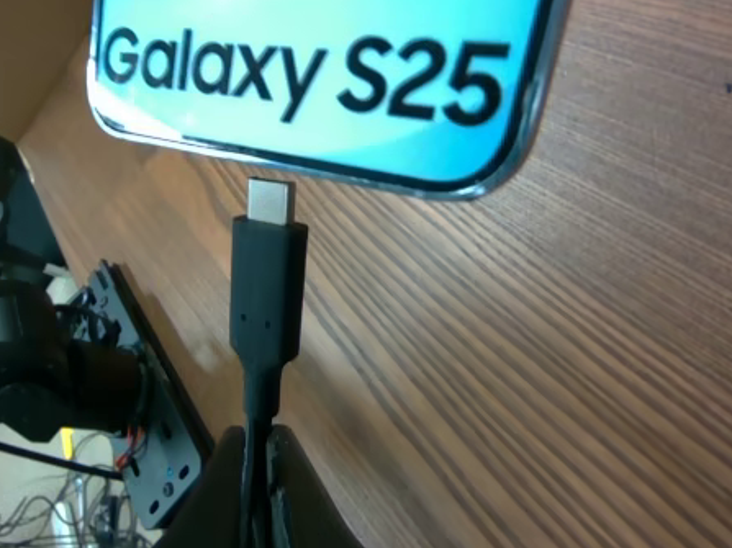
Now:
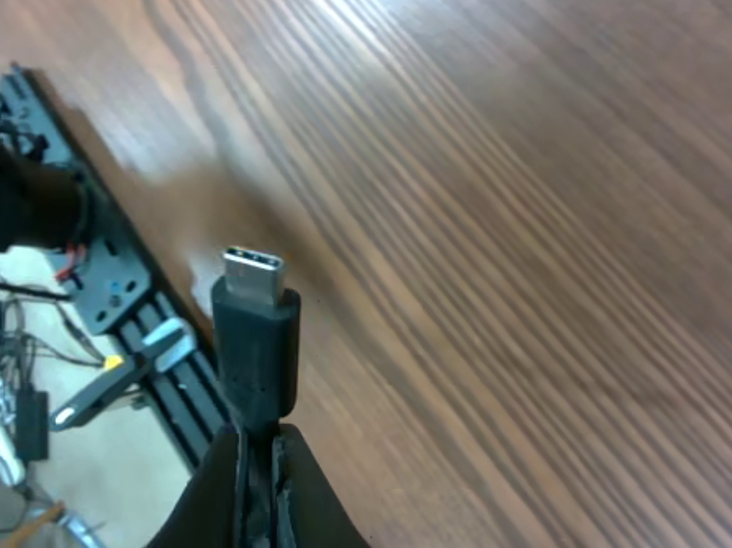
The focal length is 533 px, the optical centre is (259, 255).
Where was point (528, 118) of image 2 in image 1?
[597, 257]
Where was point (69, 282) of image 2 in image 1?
[128, 468]
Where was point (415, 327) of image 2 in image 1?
[504, 524]
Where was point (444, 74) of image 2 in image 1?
[493, 223]
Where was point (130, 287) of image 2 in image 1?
[183, 472]
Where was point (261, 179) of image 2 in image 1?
[315, 349]
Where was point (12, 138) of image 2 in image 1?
[91, 325]
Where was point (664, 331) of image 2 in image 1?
out of view
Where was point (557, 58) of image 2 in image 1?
[616, 190]
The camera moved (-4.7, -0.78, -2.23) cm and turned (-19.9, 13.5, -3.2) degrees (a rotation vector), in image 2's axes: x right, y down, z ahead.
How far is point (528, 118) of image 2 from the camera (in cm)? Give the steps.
Match in image 1: (597, 257)
Lens distortion: small
With the camera's turn undone = (597, 257) rotated by (19.9, -13.5, 3.2) degrees = (457, 89)
Disparity in x = 457 - 528 = -71 px
Pixels from centre = 457 - 259 = 198 px
Depth = (focal length · move right - pixels from centre · move ahead) / disparity = (533 · (-4.7) - 198 · (-2.23)) / (-71) = (-2505.1 - (-441.54)) / (-71) = -2063.56 / (-71) = 29.1 cm
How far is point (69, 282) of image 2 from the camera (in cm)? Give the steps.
Match in image 1: (128, 468)
Lens distortion: small
With the camera's turn undone = (128, 468) rotated by (19.9, -13.5, 3.2) degrees = (-9, 270)
Disparity in x = -9 - 69 = -78 px
Pixels from centre = -9 - 259 = -268 px
Depth = (focal length · move right - pixels from centre · move ahead) / disparity = (533 · (-4.7) - (-268) · (-2.23)) / (-78) = (-2505.1 - 597.64) / (-78) = -3102.74 / (-78) = 39.8 cm
